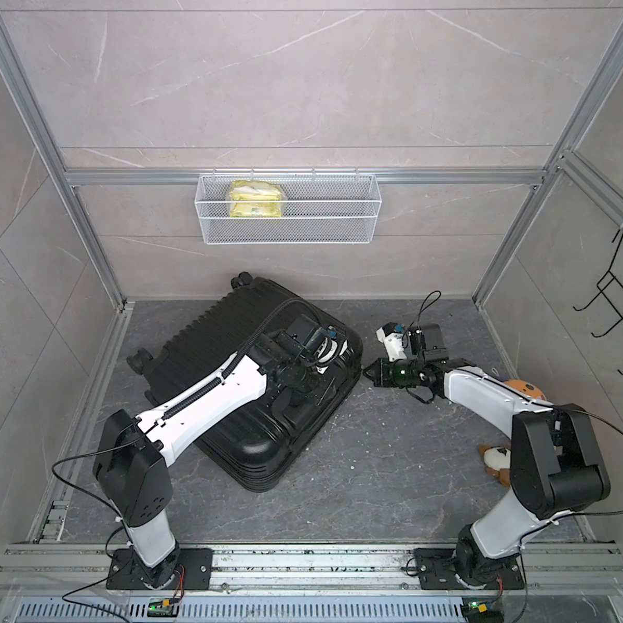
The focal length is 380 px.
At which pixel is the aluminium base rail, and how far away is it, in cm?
(346, 584), 74.4 cm
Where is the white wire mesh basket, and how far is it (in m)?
(313, 209), 0.913 m
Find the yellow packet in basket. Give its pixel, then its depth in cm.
(240, 190), 88.3 cm
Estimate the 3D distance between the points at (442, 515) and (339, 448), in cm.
25.7
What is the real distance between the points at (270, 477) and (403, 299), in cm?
75.1
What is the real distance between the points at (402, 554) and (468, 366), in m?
0.416
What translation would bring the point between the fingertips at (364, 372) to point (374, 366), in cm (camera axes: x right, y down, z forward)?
1.5, -1.9, -3.9
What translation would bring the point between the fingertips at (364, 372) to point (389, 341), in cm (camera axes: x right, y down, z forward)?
4.1, -7.8, -6.7
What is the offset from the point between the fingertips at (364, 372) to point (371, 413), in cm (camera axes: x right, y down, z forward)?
2.5, 10.9, 3.3
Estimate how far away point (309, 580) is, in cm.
74.4
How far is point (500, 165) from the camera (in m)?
0.929
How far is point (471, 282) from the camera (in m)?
1.227
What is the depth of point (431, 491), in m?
0.852
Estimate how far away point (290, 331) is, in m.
0.632
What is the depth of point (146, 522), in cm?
48.8
